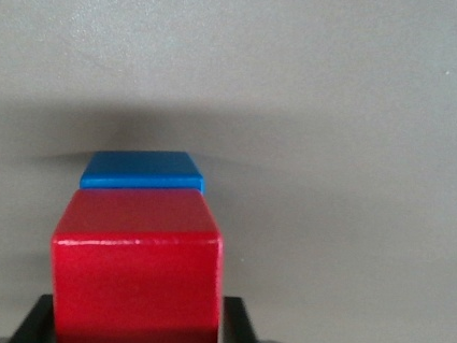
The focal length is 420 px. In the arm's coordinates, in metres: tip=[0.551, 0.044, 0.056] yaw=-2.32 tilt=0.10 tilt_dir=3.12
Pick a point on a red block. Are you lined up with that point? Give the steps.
Red block: pixel (138, 282)
Where the gripper would land: (144, 316)
Offset right in the picture ≈ -0.001 m
Offset up in the picture ≈ 0.033 m
Picture right, in the arm's axes = (cos(yaw), sin(yaw)) = (cos(-2.32), sin(-2.32)) = (-0.681, -0.732)
Picture up, in the arm's axes = (-sin(yaw), cos(yaw)) = (0.732, -0.681)
Move = offset right × picture right + offset up × picture up = -0.001 × (-0.681, -0.732) + 0.033 × (0.732, -0.681) = (0.025, -0.022) m
New position = tip + move = (0.551, 0.044) + (0.025, -0.022) = (0.576, 0.022) m
Distance to move = √(0.025² + (-0.022)²) = 0.033 m
Lined up (within 0.02 m)? 0.033 ≥ 0.02, so no
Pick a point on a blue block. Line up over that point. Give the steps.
Blue block: pixel (142, 171)
Where the gripper would land: (144, 316)
Offset right in the picture ≈ 0.001 m
Offset up in the picture ≈ 0.055 m
Picture right, in the arm's axes = (cos(yaw), sin(yaw)) = (cos(-2.32), sin(-2.32)) = (-0.681, -0.732)
Picture up, in the arm's axes = (-sin(yaw), cos(yaw)) = (0.732, -0.681)
Move = offset right × picture right + offset up × picture up = 0.001 × (-0.681, -0.732) + 0.055 × (0.732, -0.681) = (0.040, -0.038) m
New position = tip + move = (0.551, 0.044) + (0.040, -0.038) = (0.591, 0.006) m
Distance to move = √(0.040² + (-0.038)²) = 0.055 m
Already lined up (within 0.02 m)? 0.055 ≥ 0.02, so no
